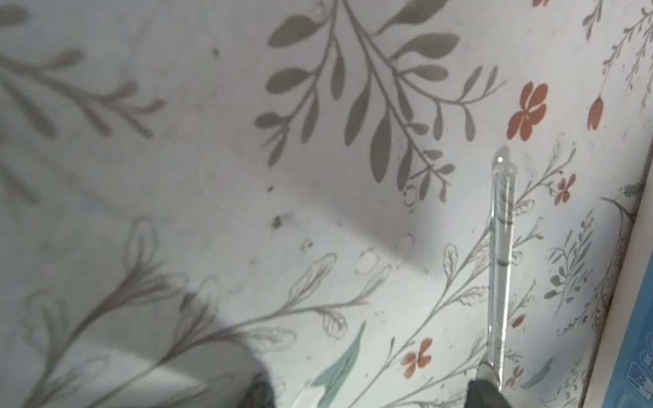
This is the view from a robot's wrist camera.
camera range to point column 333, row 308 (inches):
4.0
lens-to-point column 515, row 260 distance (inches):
5.5
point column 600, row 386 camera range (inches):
9.4
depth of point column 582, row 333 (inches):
8.4
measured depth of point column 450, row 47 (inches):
3.3
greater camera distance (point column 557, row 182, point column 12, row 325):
point column 557, row 182
